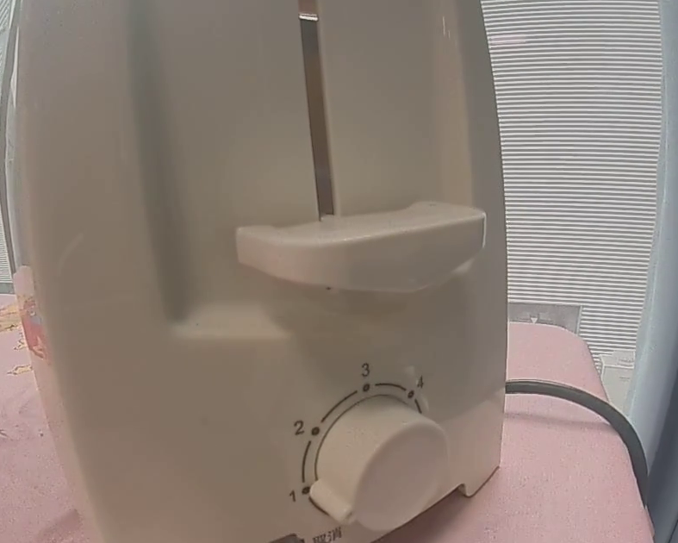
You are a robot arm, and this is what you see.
Work out how far the spot at (x=46, y=453) is from the dial knob at (x=375, y=468). No need to be exact.
Close to 162 mm.
Work out how far the spot at (x=83, y=449) is from the lever at (x=358, y=247). No need to be exact.
Close to 63 mm.
Work out how far the spot at (x=164, y=64) is from the spot at (x=493, y=161). No need to be exact.
Close to 93 mm.
Work out how far the spot at (x=507, y=127) is from the spot at (x=1, y=34). No need to be exact.
Close to 1340 mm.
So how far away from us is the dial knob at (x=375, y=468) in this picture? No need to be exact.
Around 89 mm.
depth check: the lever at (x=358, y=247) beyond the spot at (x=580, y=42)? (Y/N)
N
